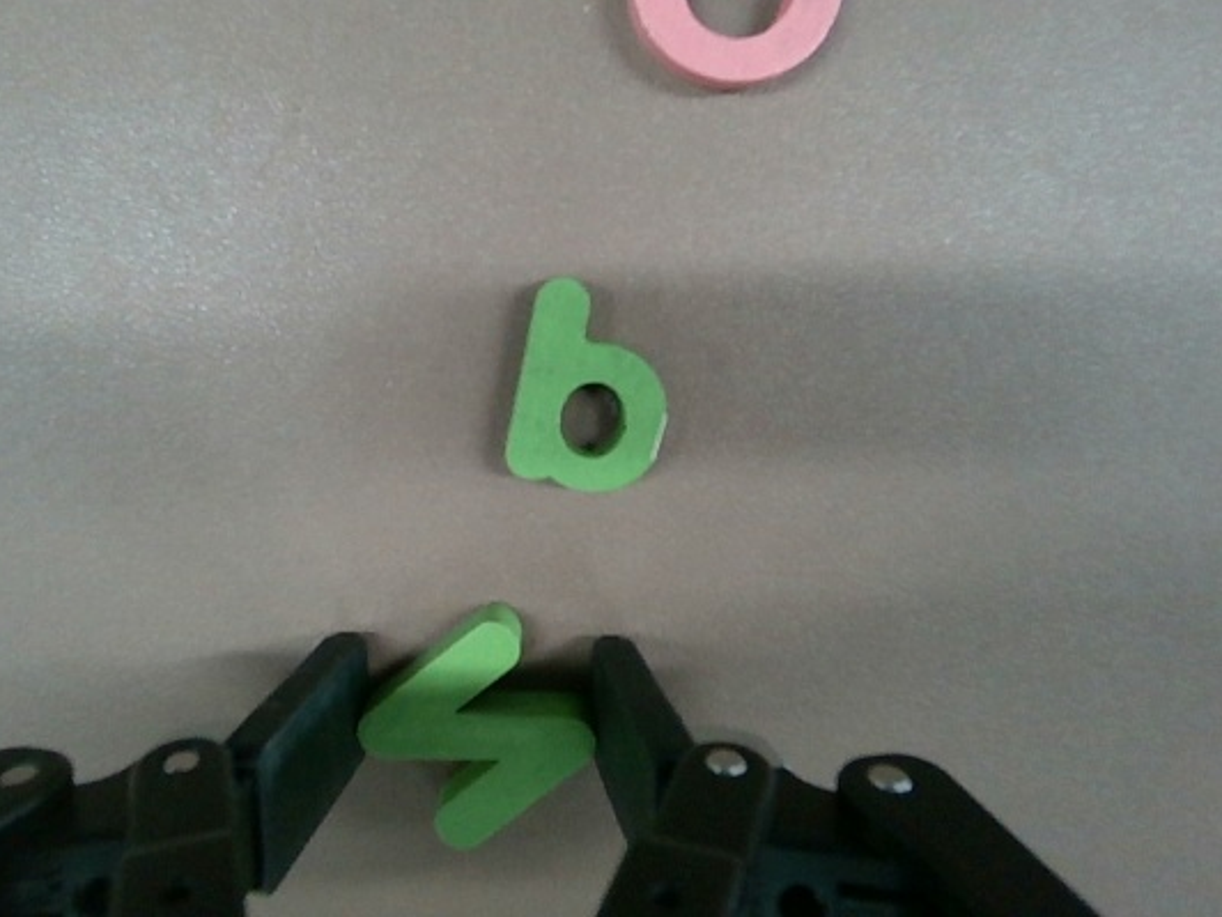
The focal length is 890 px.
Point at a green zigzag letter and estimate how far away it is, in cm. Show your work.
Pixel: (478, 729)
Edges: (420, 655), (532, 803)
Size in pixels = √((532 - 420)² + (803 - 655)²) = 186 px
Physical size ≈ 3.1 cm
Distance = focal length × physical size / size in pixels = 890 × 3.1 / 186 = 14.8 cm
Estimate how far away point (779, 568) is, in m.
0.153
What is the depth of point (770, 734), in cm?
15.5
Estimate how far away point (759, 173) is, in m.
0.147
